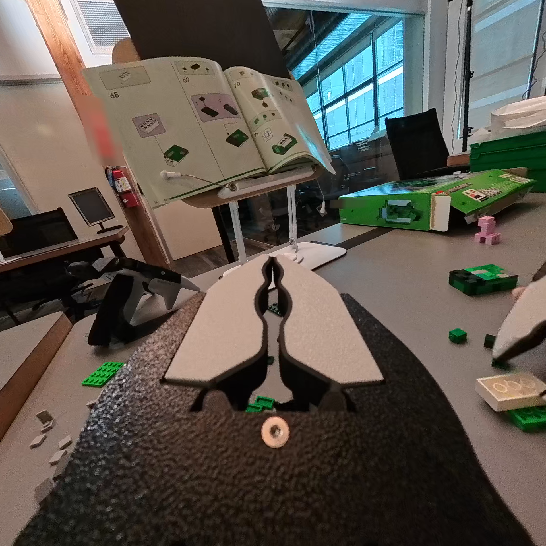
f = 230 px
**Question:** i need the depth for point 440,274
Round it.
**Answer:** 0.3 m

**Question:** In terms of depth, which comes first from the camera: point 397,94 or point 33,145?
**Answer:** Point 33,145

**Question:** What's the depth to point 54,304? Round it.
**Answer:** 2.5 m

**Question:** From point 305,321, how far is point 440,274? Round it.
**Answer:** 0.3 m

